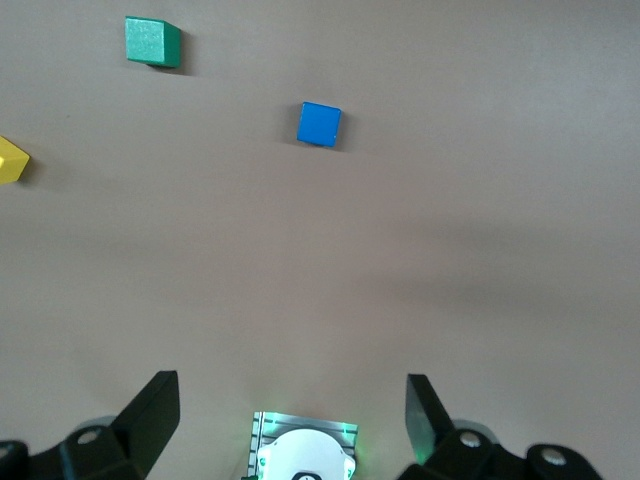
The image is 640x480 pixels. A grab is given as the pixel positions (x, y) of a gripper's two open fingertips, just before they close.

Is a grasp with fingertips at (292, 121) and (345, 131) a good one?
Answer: Yes

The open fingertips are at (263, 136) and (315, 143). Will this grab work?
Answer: No

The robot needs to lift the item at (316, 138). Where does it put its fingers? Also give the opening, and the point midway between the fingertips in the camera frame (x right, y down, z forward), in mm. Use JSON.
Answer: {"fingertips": [[293, 119], [345, 129]], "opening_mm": 71, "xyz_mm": [-4, -160, 529]}

